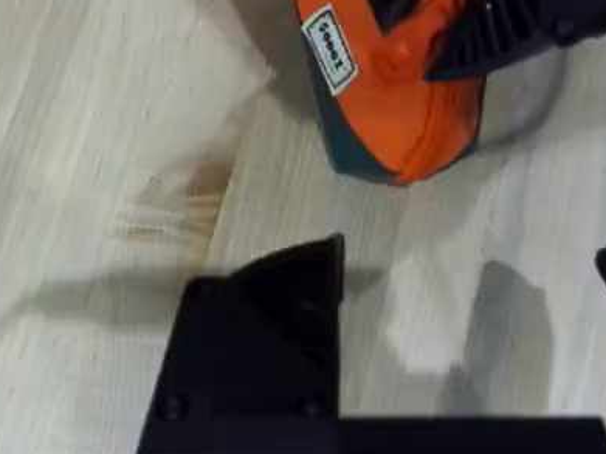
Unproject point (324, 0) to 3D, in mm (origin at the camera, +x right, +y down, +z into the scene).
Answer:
(10, -104, 259)

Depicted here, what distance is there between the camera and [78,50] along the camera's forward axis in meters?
0.293

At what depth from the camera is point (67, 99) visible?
11.31 inches

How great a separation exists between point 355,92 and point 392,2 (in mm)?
47

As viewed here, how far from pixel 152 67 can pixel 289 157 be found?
0.273 feet

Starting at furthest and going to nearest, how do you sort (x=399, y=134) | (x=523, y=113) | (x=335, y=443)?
1. (x=523, y=113)
2. (x=399, y=134)
3. (x=335, y=443)

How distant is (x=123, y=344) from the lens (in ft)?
0.880

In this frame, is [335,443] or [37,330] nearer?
[335,443]

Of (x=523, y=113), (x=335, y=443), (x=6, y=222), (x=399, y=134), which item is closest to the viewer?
(x=335, y=443)

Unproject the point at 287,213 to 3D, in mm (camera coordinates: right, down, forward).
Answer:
(-7, -7, 288)

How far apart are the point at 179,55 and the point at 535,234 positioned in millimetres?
213

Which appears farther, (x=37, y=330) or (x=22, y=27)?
(x=22, y=27)

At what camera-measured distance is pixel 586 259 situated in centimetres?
30.1

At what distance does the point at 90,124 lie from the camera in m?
0.286

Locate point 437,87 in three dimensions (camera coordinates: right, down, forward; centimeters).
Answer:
(5.5, -5.7, 22.6)

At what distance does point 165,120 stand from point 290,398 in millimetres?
196

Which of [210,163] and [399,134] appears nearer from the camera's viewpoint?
[399,134]

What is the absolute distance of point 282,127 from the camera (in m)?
0.297

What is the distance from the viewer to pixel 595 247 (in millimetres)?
303

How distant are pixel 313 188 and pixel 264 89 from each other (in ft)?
0.194

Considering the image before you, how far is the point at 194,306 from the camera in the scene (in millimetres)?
162

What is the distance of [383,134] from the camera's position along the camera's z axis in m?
0.255
